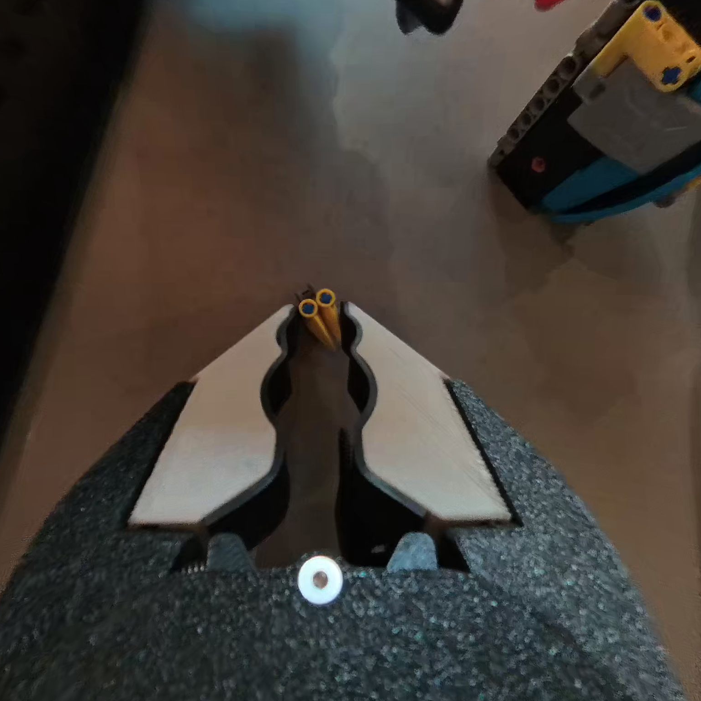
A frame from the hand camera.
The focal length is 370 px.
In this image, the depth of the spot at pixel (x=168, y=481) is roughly 0.067 m.
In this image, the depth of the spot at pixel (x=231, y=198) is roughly 0.163 m.
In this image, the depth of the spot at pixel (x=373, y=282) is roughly 0.168 m.
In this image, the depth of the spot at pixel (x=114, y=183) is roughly 0.156 m.
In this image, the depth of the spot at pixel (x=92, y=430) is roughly 0.143 m.
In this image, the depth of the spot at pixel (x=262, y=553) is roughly 0.147 m.
